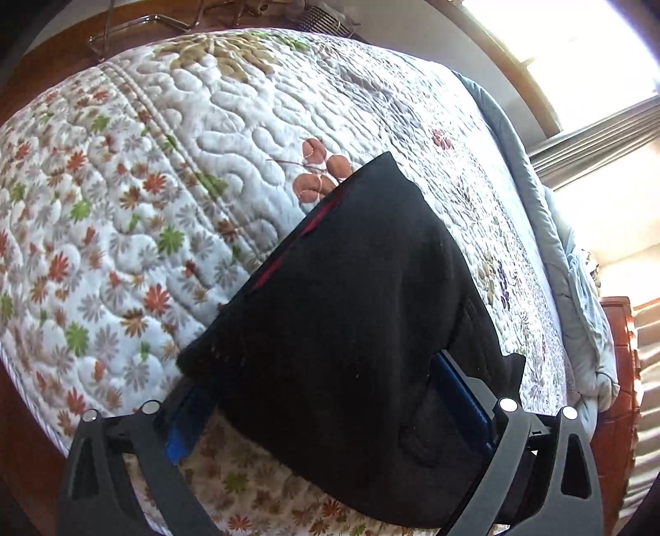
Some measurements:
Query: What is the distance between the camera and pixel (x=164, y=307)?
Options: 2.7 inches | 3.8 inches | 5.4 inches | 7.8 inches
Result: 3.8 inches
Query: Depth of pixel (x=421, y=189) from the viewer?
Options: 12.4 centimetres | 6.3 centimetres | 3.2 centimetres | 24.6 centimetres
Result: 24.6 centimetres
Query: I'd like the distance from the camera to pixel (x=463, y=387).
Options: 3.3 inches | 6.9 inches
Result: 3.3 inches
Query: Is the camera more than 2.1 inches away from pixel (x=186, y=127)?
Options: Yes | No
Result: Yes
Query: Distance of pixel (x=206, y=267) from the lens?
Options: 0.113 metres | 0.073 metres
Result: 0.113 metres
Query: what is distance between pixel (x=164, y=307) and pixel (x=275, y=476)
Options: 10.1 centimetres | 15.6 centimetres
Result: 10.1 centimetres
